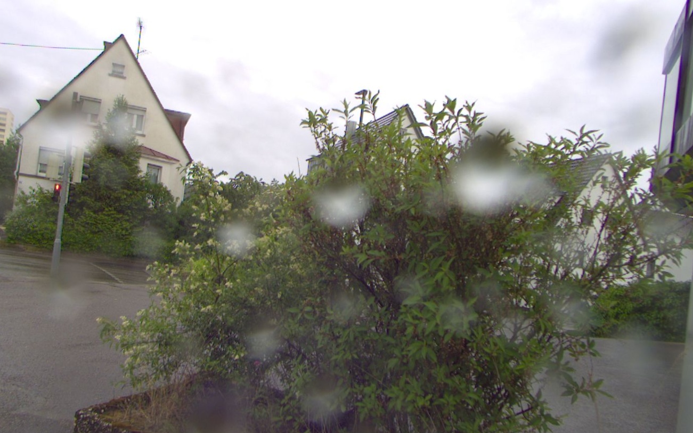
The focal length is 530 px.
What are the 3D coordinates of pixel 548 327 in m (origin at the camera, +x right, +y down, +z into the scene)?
(0.83, 0.45, 2.28)

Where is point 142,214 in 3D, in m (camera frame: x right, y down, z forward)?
(-9.72, -0.10, 24.12)

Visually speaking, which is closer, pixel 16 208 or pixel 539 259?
pixel 539 259

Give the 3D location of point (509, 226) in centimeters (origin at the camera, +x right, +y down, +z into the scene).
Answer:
(62, 4, 211)

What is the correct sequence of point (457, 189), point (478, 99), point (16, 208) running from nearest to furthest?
1. point (457, 189)
2. point (478, 99)
3. point (16, 208)

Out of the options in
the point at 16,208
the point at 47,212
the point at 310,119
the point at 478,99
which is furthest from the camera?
the point at 16,208

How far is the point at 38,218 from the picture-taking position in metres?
22.3

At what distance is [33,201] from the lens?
24.6 metres

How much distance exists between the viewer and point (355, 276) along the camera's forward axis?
2401 millimetres

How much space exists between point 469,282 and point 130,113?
27.9 meters

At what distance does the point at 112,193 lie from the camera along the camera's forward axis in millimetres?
23515

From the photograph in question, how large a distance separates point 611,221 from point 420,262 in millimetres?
872

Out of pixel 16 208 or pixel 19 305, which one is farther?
pixel 16 208

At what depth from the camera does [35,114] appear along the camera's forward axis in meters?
24.7

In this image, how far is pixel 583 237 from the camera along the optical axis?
2.51 m

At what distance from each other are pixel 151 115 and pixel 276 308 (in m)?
26.6

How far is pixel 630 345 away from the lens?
91.5 inches

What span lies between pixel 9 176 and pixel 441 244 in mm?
32010

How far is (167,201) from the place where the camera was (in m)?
24.4

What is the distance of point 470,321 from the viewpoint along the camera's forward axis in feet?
6.39

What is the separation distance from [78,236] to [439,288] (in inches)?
946

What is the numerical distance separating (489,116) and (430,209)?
0.46 meters

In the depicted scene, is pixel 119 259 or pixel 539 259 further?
pixel 119 259
